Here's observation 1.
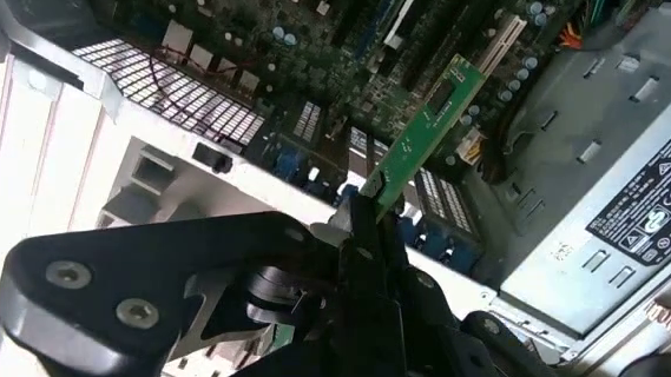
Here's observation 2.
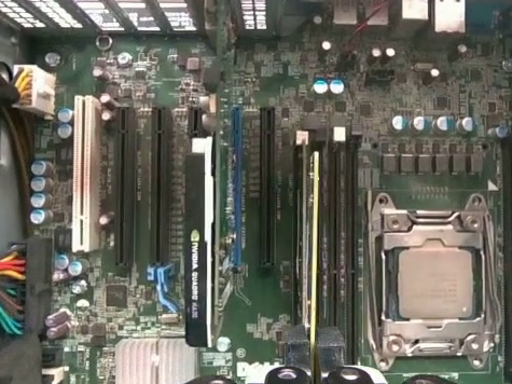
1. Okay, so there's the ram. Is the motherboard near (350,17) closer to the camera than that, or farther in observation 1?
farther
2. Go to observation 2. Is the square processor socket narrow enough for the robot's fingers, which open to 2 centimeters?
no
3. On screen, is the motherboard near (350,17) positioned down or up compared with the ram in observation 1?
up
